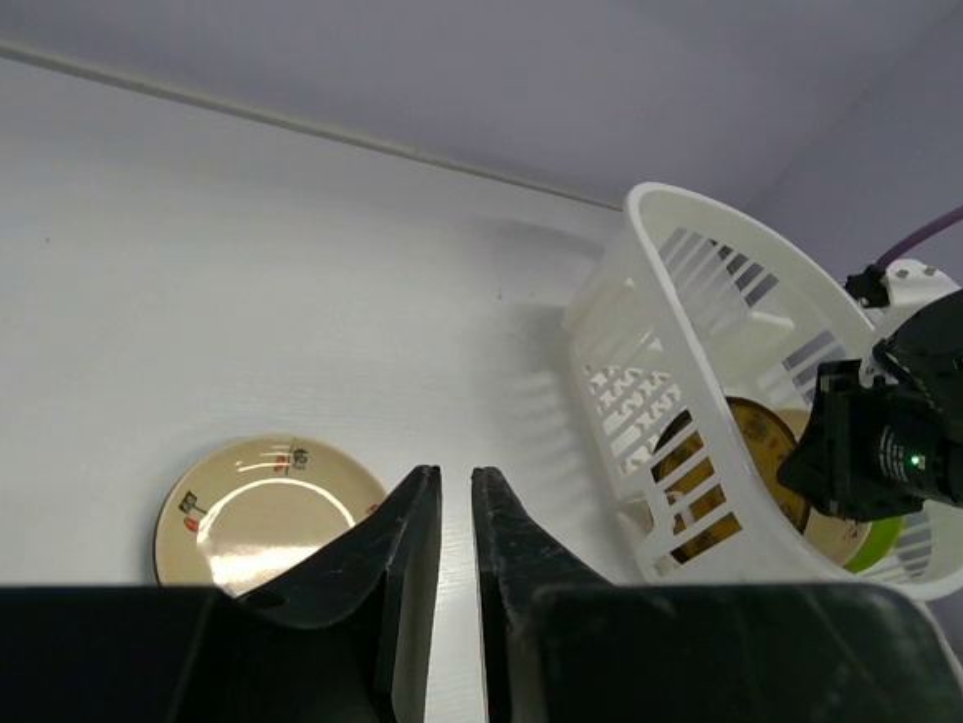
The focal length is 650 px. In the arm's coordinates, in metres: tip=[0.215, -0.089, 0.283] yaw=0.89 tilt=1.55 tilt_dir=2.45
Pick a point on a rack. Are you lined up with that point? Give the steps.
Rack: at (674, 331)
Going straight down, the gripper lands at: (231, 718)
Gap right in the picture ≈ 0.236 m
Gap up in the picture ≈ 0.258 m
Picture right, in the arm's axes = (cos(yaw), sin(yaw)) = (cos(0.89), sin(0.89)) = (0.629, 0.777)
Picture up, in the arm's axes = (-sin(yaw), cos(yaw)) = (-0.777, 0.629)
Move = gap right × picture right + gap up × picture up = 0.236 × (0.629, 0.777) + 0.258 × (-0.777, 0.629) = (-0.052, 0.346) m
Target = tip + move = (0.215, -0.089) + (-0.052, 0.346) = (0.163, 0.257) m
Length of the move = √((-0.052)² + 0.346²) = 0.350 m
Lined up (within 0.02 m)? 0.350 ≥ 0.02, so no
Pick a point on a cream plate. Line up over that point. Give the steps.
Cream plate: at (252, 515)
Going straight down, the gripper lands at: (231, 718)
Gap right in the picture ≈ -0.014 m (measured parallel to the ground, though from here the point appears right of the landing spot)
Gap up in the picture ≈ 0.115 m
Picture right, in the arm's axes = (cos(yaw), sin(yaw)) = (cos(0.89), sin(0.89)) = (0.629, 0.777)
Picture up, in the arm's axes = (-sin(yaw), cos(yaw)) = (-0.777, 0.629)
Move = gap right × picture right + gap up × picture up = -0.014 × (0.629, 0.777) + 0.115 × (-0.777, 0.629) = (-0.098, 0.061) m
Target = tip + move = (0.215, -0.089) + (-0.098, 0.061) = (0.117, -0.028) m
Length of the move = √((-0.098)² + 0.061²) = 0.115 m
Lined up before the move (within 0.02 m)? 0.115 ≥ 0.02, so no
